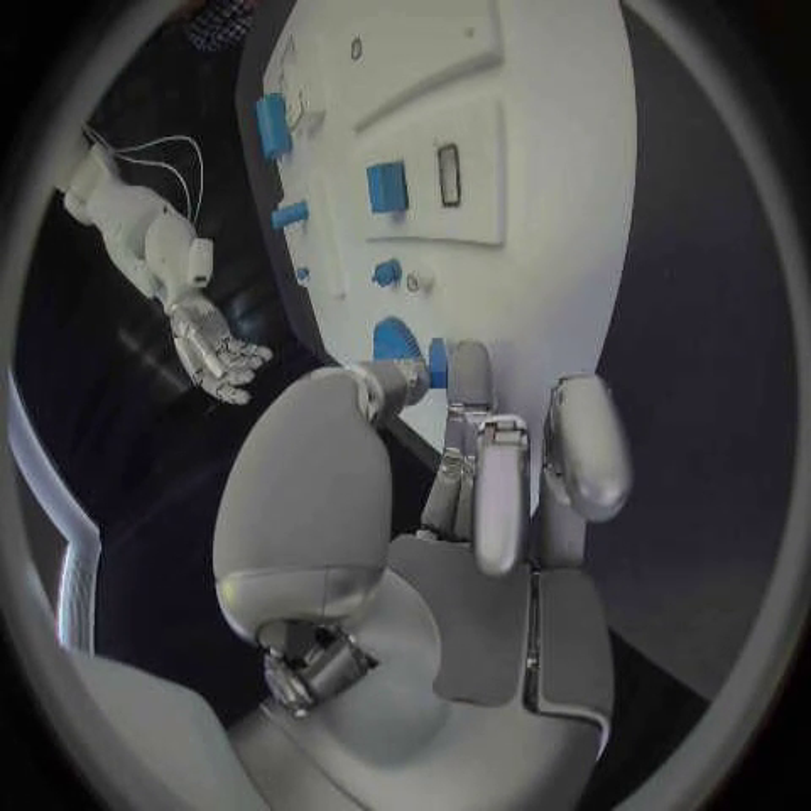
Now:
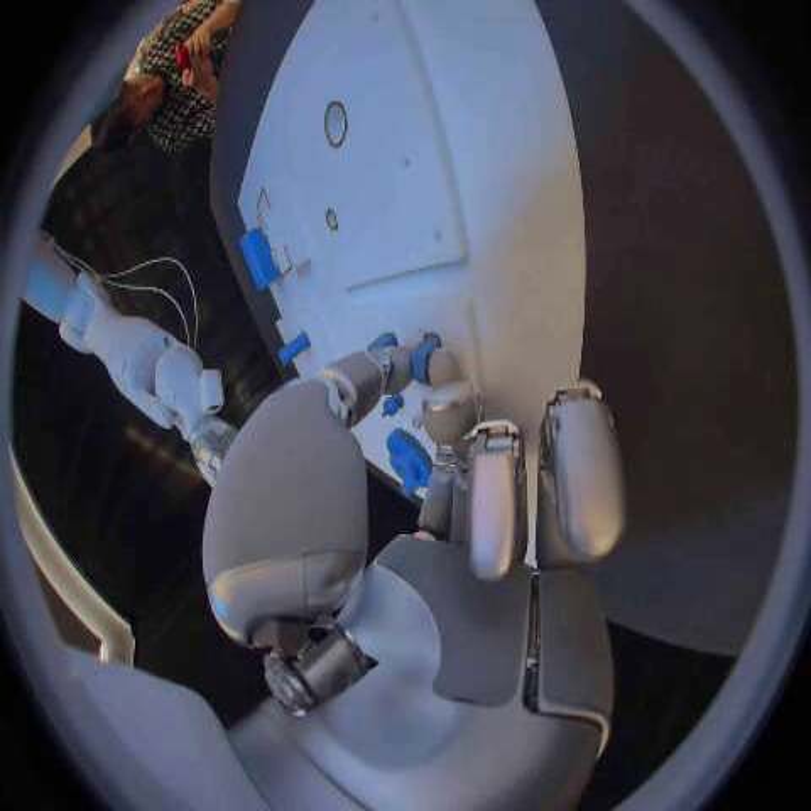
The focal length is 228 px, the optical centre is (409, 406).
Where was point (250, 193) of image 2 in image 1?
[277, 57]
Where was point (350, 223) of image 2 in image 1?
[375, 48]
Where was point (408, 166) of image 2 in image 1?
out of view
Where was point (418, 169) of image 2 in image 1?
out of view
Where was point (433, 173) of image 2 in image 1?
out of view
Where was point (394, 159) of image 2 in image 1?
out of view
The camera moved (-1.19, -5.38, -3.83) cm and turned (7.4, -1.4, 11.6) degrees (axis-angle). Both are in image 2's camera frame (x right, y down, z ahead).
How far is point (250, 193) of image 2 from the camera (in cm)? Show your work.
Match in image 1: (277, 57)
Lens distortion: too large to triangulate
Depth by eye ≈ 19.8 cm
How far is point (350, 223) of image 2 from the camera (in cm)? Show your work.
Match in image 1: (375, 48)
Lens distortion: too large to triangulate
Depth by eye ≈ 12.4 cm
